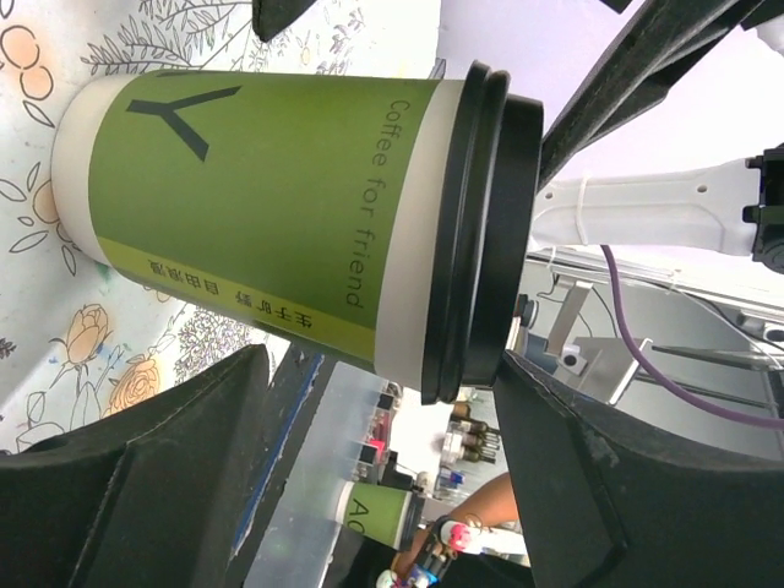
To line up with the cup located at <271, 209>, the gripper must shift left.
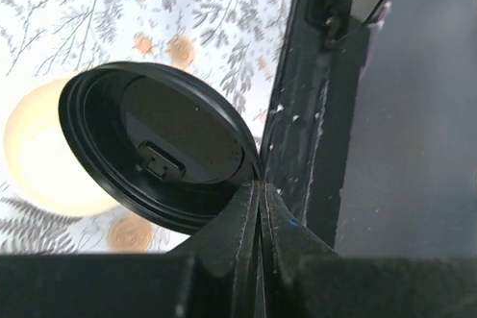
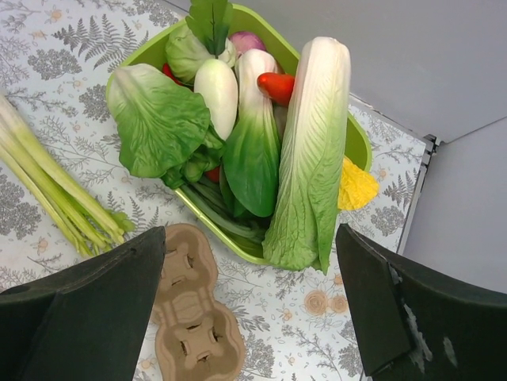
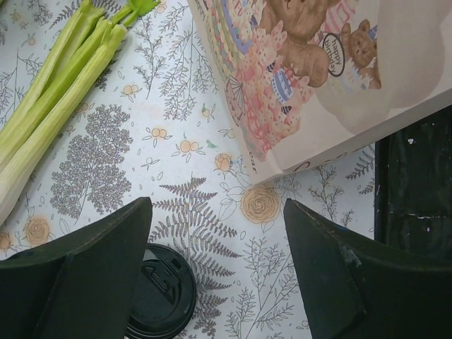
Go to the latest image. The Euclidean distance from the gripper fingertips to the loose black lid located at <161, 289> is 16.2cm.
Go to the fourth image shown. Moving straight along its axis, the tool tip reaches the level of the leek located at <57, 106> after 15.4cm.
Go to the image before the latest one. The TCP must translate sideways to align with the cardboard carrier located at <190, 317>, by 8.0cm to the left.
